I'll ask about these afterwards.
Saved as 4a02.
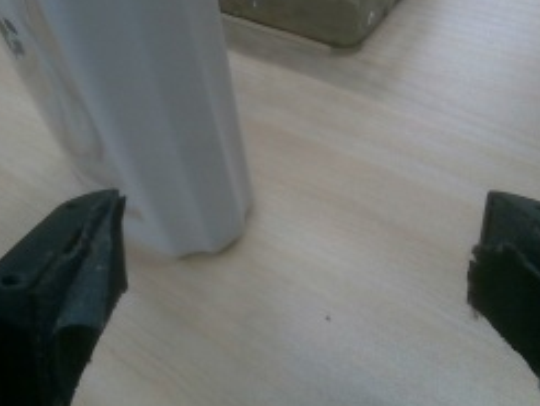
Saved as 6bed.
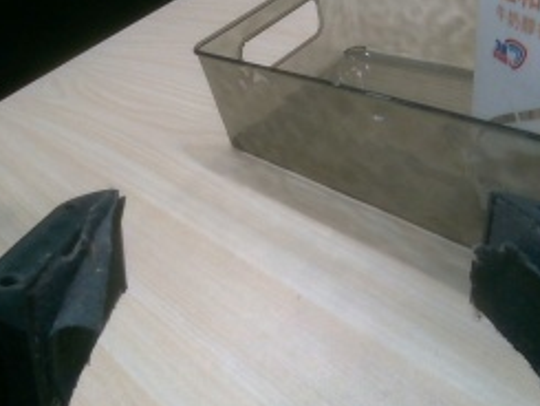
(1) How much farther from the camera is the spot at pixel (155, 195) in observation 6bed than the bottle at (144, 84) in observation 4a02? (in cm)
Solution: 20.6 cm
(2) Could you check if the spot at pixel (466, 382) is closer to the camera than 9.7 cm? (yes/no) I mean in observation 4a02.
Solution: no
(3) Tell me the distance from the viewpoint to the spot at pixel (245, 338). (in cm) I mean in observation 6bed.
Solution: 22.6 cm
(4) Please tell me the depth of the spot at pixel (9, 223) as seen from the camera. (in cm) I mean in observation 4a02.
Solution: 19.4 cm
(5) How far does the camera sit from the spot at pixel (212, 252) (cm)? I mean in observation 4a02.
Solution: 18.0 cm
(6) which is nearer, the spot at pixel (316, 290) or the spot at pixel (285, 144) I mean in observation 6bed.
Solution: the spot at pixel (316, 290)
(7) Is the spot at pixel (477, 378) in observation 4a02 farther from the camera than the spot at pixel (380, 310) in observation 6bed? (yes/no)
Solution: no
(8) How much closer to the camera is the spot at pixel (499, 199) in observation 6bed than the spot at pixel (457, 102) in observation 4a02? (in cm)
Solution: 12.7 cm
